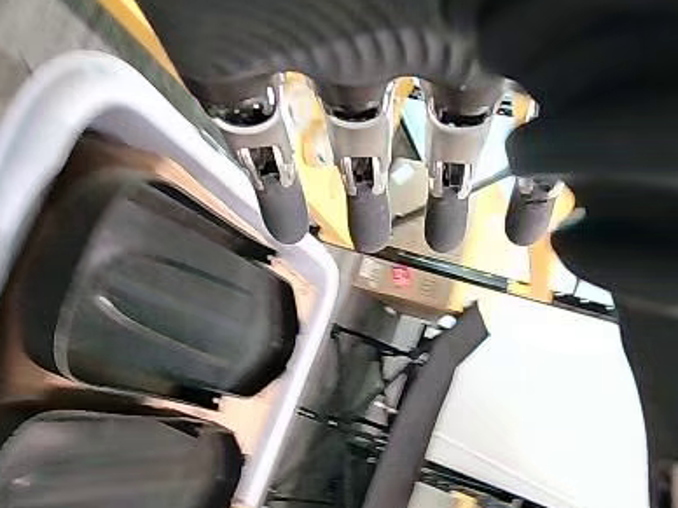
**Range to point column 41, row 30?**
36.6 in.

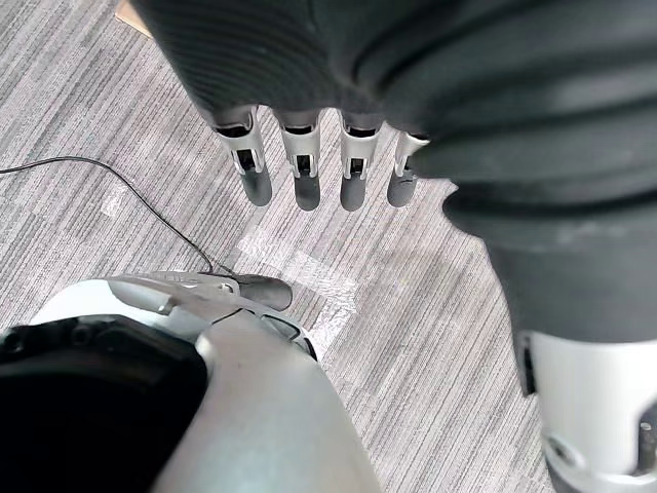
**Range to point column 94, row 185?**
22.7 in.

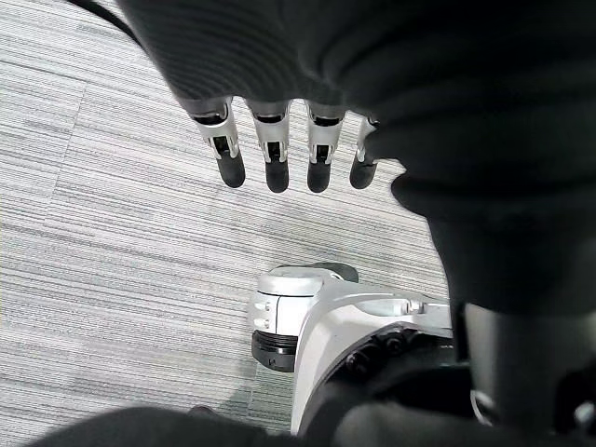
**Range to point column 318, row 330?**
8.5 in.

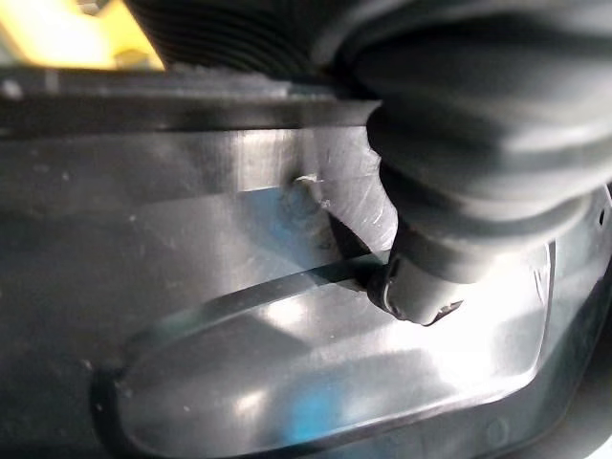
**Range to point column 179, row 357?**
3.7 in.

